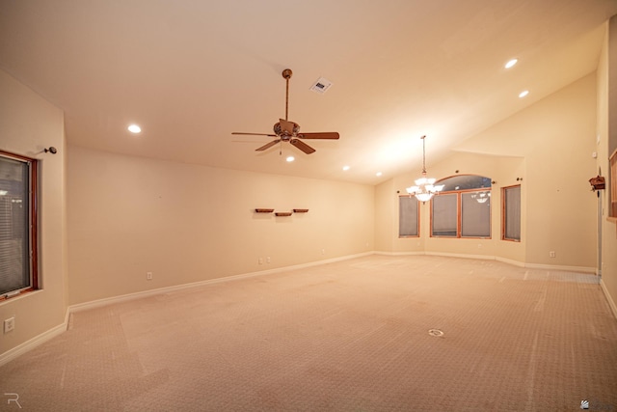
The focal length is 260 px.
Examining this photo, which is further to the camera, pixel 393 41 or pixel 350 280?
pixel 350 280

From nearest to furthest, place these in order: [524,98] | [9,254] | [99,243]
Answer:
[9,254], [99,243], [524,98]

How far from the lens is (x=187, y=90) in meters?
3.25

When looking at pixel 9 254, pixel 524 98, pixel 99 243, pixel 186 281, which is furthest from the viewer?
pixel 524 98

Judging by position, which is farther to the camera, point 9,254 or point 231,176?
point 231,176

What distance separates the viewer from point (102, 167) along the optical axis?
4.38 metres

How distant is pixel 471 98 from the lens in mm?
5168

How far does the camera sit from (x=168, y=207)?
201 inches

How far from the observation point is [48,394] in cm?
214

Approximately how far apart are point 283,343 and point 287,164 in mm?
4359

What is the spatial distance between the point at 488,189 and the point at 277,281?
7.58 m

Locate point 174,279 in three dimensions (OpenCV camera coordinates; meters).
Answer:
(-2.68, 1.47, 5.16)

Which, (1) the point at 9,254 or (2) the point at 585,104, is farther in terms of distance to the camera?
(2) the point at 585,104

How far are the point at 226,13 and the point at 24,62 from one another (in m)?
2.05

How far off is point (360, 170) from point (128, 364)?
273 inches

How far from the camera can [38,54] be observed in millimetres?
2438

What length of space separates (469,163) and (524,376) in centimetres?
784

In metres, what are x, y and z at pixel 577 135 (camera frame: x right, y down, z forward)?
(6.56, -1.71, 6.26)

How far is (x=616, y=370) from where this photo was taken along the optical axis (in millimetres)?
2340

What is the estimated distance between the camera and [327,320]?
11.9 feet

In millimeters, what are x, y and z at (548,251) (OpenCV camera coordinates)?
(6268, 1186, 6730)

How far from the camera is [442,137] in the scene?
686cm

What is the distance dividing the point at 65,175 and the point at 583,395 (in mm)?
6409
